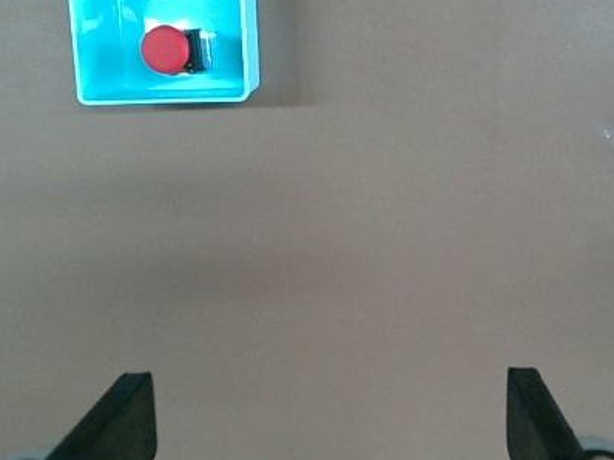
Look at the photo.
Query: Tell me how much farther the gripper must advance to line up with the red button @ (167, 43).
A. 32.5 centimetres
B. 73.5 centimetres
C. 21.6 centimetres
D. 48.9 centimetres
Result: A. 32.5 centimetres
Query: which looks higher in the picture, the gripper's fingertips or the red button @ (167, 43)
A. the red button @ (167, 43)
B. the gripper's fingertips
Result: A. the red button @ (167, 43)
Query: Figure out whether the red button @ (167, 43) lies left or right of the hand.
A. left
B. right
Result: A. left
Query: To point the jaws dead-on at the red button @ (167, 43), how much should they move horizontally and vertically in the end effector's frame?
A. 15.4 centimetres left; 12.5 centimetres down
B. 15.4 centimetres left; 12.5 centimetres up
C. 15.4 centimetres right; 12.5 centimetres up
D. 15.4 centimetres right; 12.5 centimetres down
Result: B. 15.4 centimetres left; 12.5 centimetres up
